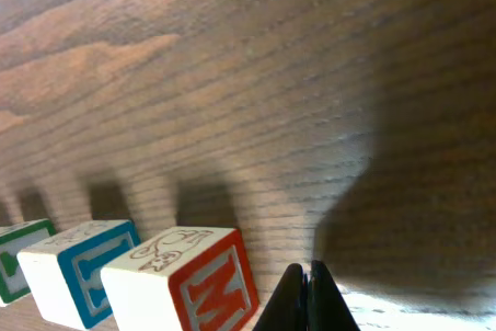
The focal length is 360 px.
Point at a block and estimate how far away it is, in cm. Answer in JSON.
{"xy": [177, 283], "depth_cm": 9.1}
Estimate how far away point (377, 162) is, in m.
0.084
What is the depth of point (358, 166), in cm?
8.7
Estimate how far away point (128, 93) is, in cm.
12.0
